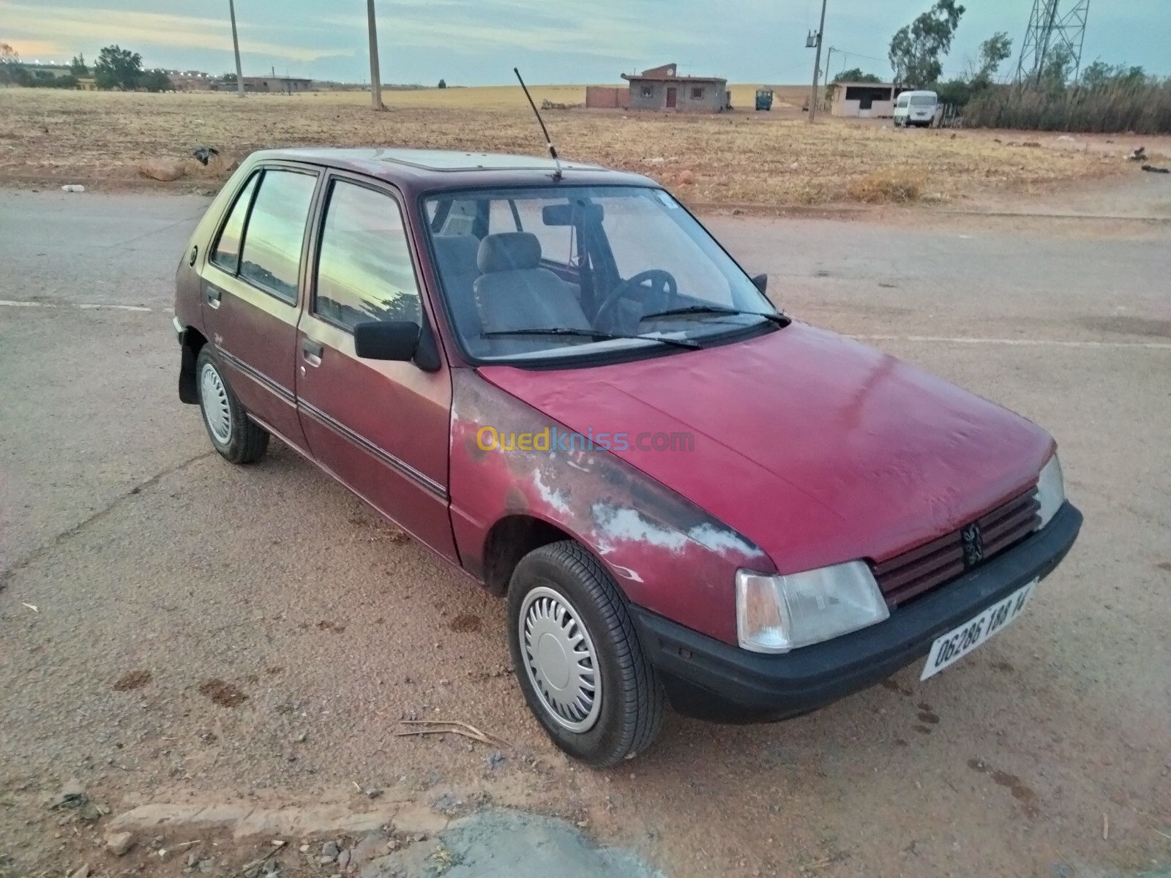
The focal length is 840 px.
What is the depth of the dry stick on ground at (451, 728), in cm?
271.3
